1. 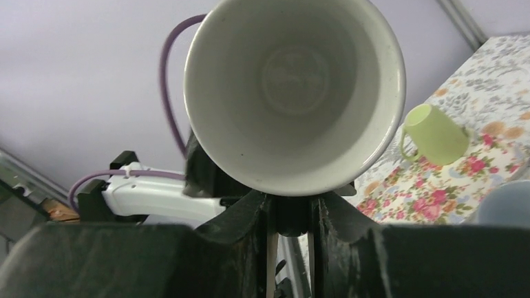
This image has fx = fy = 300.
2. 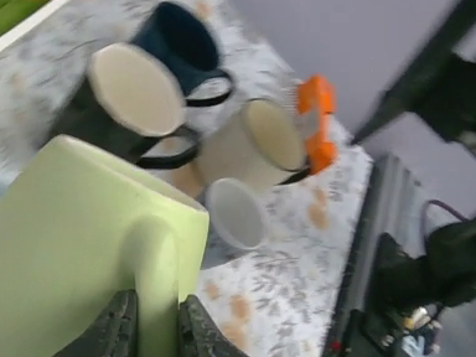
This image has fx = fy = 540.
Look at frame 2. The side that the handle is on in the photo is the left.
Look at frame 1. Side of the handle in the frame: right.
